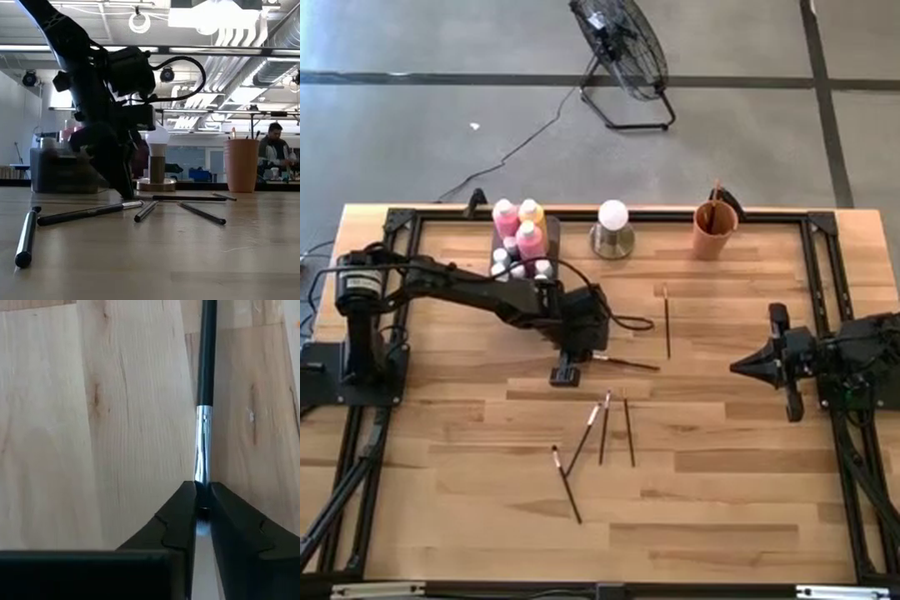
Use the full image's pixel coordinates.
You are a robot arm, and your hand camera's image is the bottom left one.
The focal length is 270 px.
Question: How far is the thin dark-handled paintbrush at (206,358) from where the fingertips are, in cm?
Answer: From the fingertips, the distance to the thin dark-handled paintbrush at (206,358) comes to 5.5 cm.

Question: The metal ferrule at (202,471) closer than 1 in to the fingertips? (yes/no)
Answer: Yes.

